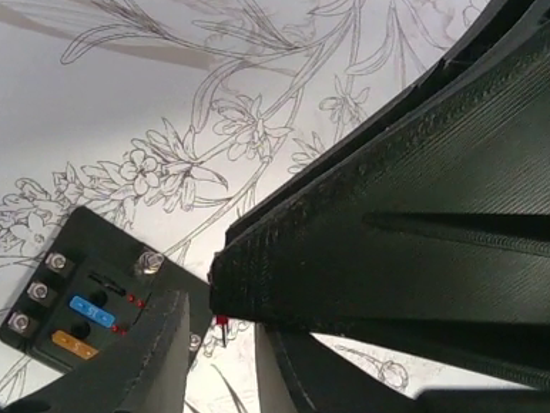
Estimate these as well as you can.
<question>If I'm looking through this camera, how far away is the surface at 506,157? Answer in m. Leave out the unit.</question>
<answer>0.103</answer>
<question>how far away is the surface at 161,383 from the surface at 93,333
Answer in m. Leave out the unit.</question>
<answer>0.143</answer>
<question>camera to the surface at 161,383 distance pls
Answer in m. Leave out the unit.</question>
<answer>0.093</answer>
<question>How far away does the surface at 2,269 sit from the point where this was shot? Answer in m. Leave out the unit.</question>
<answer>0.233</answer>
